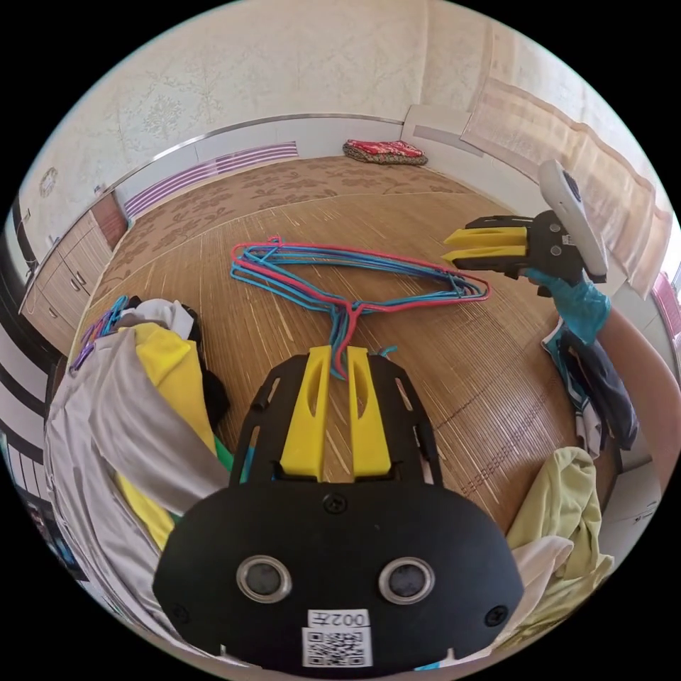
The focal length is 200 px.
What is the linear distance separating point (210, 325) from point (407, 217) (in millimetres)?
604

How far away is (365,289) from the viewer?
0.336m

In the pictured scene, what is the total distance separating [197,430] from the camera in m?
0.155

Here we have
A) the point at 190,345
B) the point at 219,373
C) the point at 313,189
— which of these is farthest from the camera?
the point at 313,189

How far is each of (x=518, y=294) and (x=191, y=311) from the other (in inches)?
28.05

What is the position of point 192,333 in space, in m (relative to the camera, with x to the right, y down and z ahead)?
(-0.222, -0.019, 0.246)

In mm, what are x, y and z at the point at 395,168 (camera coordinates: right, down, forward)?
(331, -1113, 939)

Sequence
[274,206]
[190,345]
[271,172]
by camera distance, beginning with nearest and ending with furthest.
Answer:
[190,345]
[274,206]
[271,172]

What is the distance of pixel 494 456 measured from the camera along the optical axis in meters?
0.198

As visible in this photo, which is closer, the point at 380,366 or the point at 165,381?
the point at 380,366

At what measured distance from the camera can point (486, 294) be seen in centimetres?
29.8

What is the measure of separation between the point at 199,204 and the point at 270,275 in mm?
828

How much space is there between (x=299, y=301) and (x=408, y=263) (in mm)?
211

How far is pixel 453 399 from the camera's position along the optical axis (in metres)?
0.242

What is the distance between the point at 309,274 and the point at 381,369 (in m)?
0.299

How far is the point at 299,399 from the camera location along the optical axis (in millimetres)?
86

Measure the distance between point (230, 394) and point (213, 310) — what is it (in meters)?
0.169

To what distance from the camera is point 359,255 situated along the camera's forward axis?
0.346 metres

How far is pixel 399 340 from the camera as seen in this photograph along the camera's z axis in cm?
28.7

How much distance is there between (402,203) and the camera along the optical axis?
593 mm

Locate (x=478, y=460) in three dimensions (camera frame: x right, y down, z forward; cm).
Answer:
(17.5, 14.8, 19.7)

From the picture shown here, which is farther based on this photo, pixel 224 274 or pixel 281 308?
pixel 224 274

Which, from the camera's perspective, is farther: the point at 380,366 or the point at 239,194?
the point at 239,194
